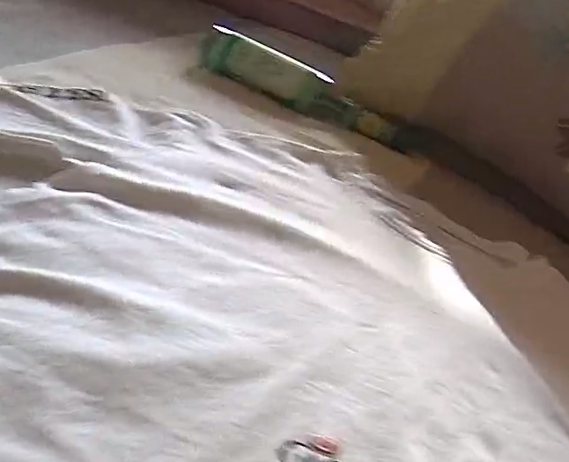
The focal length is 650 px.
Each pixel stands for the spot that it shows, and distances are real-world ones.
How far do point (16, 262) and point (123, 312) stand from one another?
68mm

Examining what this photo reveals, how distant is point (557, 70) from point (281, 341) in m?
0.455

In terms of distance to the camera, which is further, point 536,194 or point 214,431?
point 536,194

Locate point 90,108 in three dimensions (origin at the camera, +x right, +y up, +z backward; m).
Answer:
(-0.153, 0.104, -0.516)

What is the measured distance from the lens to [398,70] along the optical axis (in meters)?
0.685

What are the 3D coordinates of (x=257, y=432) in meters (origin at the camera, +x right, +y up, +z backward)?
(-0.011, -0.087, -0.276)

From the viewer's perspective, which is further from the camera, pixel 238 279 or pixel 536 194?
pixel 536 194

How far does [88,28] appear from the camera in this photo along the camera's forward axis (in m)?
0.718

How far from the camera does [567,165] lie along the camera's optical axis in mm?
607

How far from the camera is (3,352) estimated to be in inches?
10.40

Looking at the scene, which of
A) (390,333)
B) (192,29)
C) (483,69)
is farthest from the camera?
(192,29)

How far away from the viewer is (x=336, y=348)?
0.343 metres

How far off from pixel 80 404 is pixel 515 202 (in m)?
0.518

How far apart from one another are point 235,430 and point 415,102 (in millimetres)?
494

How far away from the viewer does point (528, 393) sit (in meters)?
0.372

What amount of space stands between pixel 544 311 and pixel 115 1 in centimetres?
69.6

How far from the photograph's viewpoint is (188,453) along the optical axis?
0.832 ft

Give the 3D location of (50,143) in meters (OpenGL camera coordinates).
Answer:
(-0.154, 0.063, -0.421)

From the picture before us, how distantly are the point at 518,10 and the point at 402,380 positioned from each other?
480mm

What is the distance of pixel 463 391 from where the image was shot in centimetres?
35.1

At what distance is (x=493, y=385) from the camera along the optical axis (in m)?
0.367

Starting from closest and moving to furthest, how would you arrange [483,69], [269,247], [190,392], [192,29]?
[190,392] < [269,247] < [483,69] < [192,29]

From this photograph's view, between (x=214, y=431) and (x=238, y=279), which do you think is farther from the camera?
(x=238, y=279)
